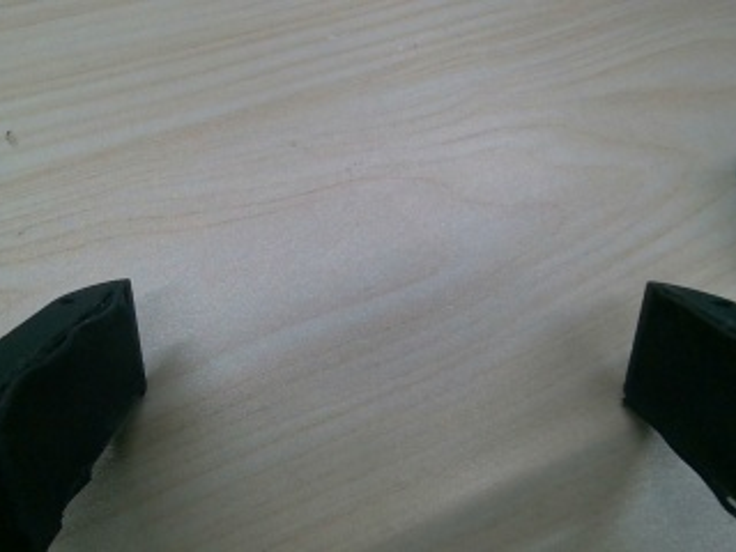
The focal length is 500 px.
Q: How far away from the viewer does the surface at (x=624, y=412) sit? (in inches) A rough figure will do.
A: 4 in
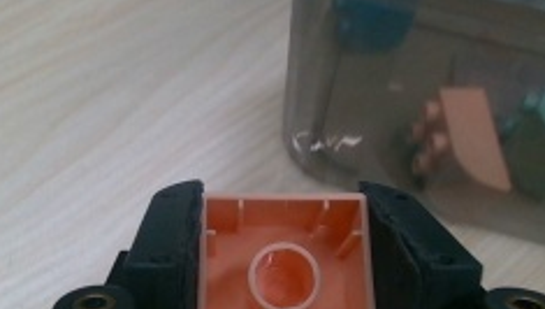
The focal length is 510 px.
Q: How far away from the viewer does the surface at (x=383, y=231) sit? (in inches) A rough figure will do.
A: 4 in
